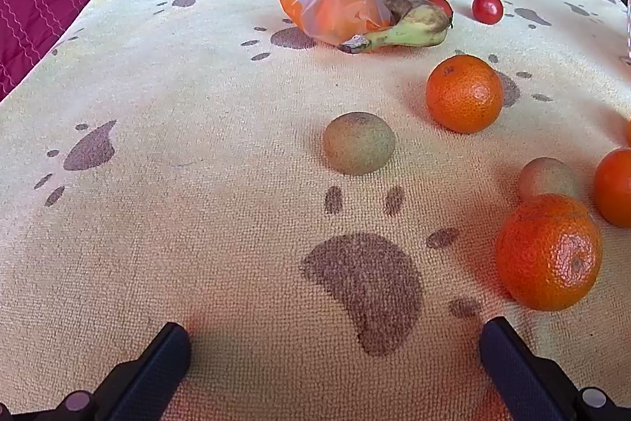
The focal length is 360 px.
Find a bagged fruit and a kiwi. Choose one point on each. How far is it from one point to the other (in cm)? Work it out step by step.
Bagged fruit: at (329, 6), depth ≈ 18.5 cm
Kiwi: at (358, 142), depth ≈ 13.7 cm
Difference in the image plane ≈ 9.9 cm
Depth difference = 18.5 − 13.7 = 4.8 cm
Distance = √(difference in the image plane² + depth difference²) = √(9.9² + 4.8²) = 11.0 cm
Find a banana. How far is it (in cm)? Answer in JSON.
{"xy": [419, 24], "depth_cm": 18.2}
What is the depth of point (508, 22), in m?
0.264
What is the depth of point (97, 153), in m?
0.163
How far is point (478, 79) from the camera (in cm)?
14.4
